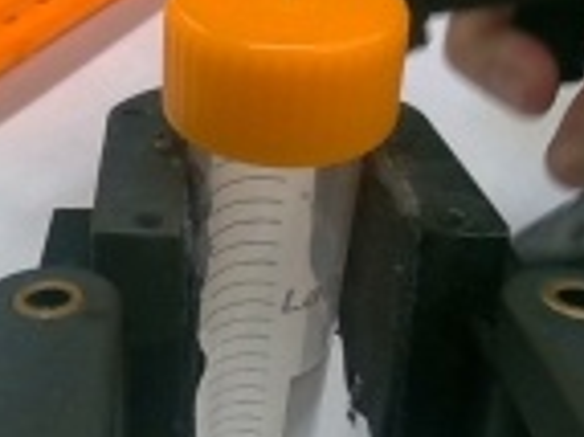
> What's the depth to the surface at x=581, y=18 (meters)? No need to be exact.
0.22 meters.
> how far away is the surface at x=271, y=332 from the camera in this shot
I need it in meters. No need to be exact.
0.09 meters.
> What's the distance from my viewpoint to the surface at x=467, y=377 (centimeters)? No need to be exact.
8 centimeters.
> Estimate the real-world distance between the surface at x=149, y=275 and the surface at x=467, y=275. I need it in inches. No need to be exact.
1 inch.
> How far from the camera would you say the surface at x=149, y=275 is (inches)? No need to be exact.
3 inches.
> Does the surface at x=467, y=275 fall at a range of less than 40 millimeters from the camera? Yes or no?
No.
